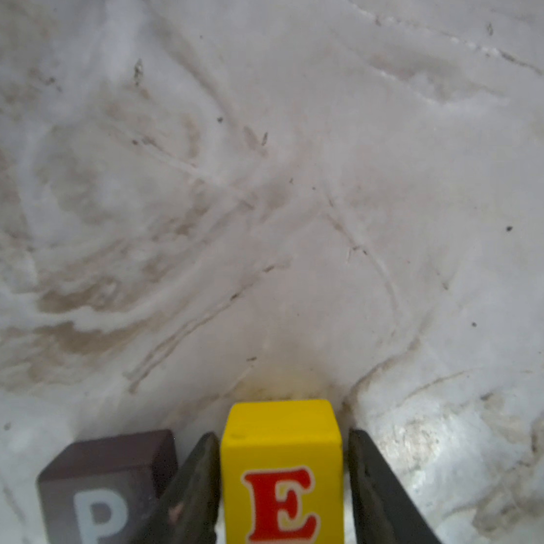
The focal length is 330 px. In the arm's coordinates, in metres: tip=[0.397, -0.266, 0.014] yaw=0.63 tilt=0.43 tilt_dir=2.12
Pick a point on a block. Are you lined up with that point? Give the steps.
Block: pixel (281, 442)
Going straight down, the gripper lands at: (288, 448)
Offset right in the picture ≈ -0.002 m
Offset up in the picture ≈ 0.011 m
Picture right, in the arm's axes = (cos(yaw), sin(yaw)) = (cos(0.63), sin(0.63)) = (0.808, 0.589)
Picture up, in the arm's axes = (-sin(yaw), cos(yaw)) = (-0.589, 0.808)
Move = offset right · picture right + offset up · picture up = -0.002 · (0.808, 0.589) + 0.011 · (-0.589, 0.808) = (-0.008, 0.008) m
Target = tip + move = (0.397, -0.266) + (-0.008, 0.008) = (0.389, -0.258) m
Length of the move = √((-0.008)² + 0.008²) = 0.011 m
Lined up (within 0.02 m)? 0.011 < 0.02, so yes
